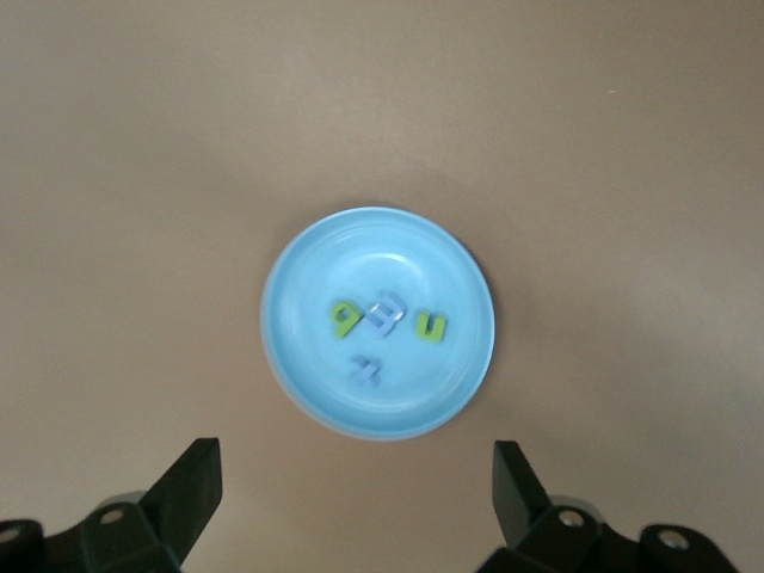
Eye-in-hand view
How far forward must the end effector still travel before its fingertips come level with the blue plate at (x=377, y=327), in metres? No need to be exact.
Around 0.25 metres.
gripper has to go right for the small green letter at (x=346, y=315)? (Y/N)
N.
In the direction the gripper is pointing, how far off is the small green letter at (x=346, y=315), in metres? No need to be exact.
Around 0.25 metres.
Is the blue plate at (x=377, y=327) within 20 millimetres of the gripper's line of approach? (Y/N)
Y.
